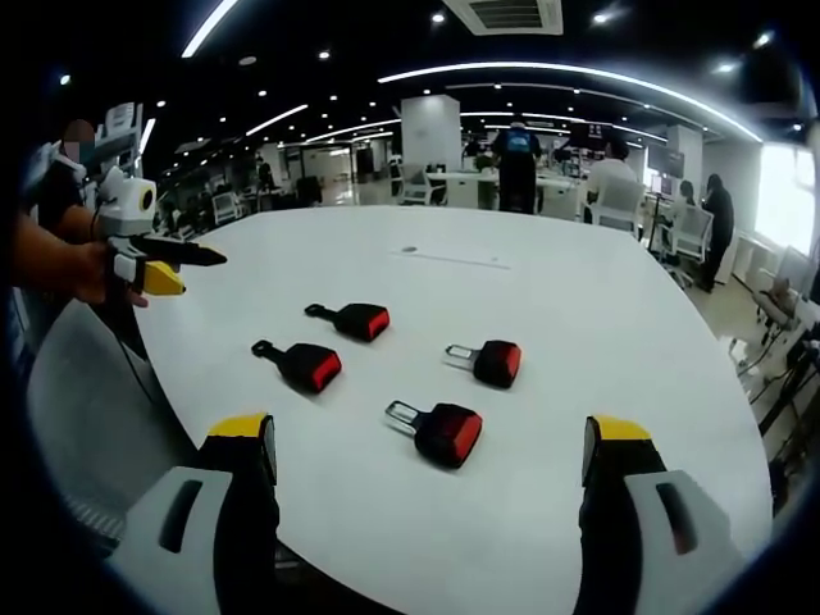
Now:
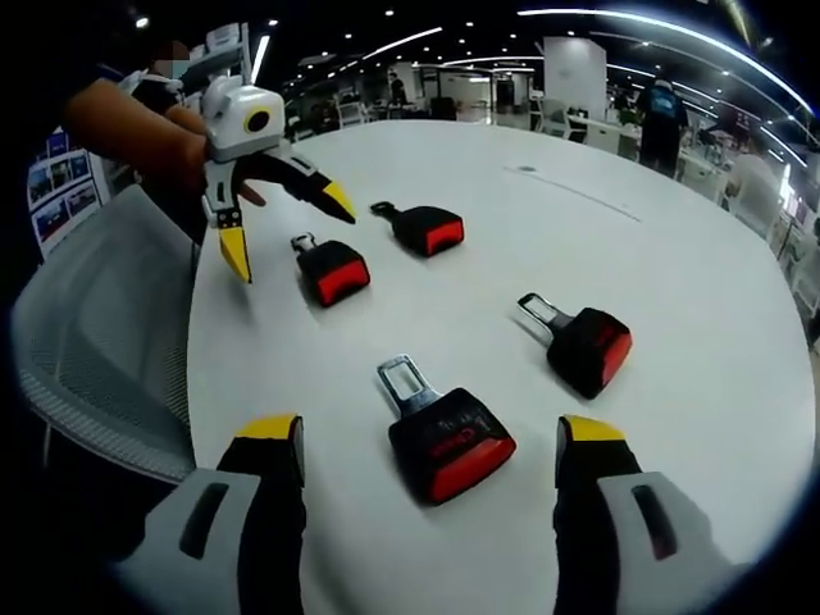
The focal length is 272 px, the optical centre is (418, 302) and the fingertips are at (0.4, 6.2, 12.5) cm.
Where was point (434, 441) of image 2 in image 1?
[442, 429]
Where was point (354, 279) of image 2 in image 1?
[333, 368]
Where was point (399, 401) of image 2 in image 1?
[408, 423]
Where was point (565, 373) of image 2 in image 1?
[488, 380]
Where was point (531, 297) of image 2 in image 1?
[451, 347]
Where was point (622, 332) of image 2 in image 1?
[512, 347]
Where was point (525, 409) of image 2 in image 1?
[476, 402]
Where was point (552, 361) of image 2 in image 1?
[478, 377]
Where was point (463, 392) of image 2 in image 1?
[442, 404]
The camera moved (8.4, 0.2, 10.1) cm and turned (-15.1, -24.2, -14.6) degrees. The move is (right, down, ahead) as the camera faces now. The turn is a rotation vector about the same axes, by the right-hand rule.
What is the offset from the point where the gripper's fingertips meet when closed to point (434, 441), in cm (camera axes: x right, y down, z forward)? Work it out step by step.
Same point in image 1: (442, 429)
Lens distortion: small
Corrected for the turn = (442, 429) rotated by (15.1, 24.2, 14.6) degrees = (535, 375)
Parallax in x = 535 - 434 = 101 px
Pixels from centre = 535 - 418 = 117 px
Depth = (focal length × move right - pixels from centre × move ahead) / parallax = (272 × 8.4 - 117 × 10.1) / 101 = (2284.8 - 1181.7) / 101 = 1103.1 / 101 = 10.9 cm
Right of the camera ≈ 0.7 cm
Down from the camera ≈ 6.2 cm
Offset = (right, down, depth) - fingertips = (0.7, 6.2, 10.9) - (0.4, 6.2, 12.5) = (0.3, 0.0, -1.6) cm
Between the fingers? yes
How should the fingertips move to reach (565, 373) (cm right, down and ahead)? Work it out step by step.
Same point in image 1: (488, 380)
Lens distortion: too large to triangulate
Depth by eye ≈ 15.7 cm
Right of the camera ≈ 9.8 cm
Down from the camera ≈ 4.7 cm
Offset = (right, down, depth) - fingertips = (9.8, 4.7, 15.7) - (0.4, 6.2, 12.5) = (9.4, -1.5, 3.2) cm
Between the fingers? no
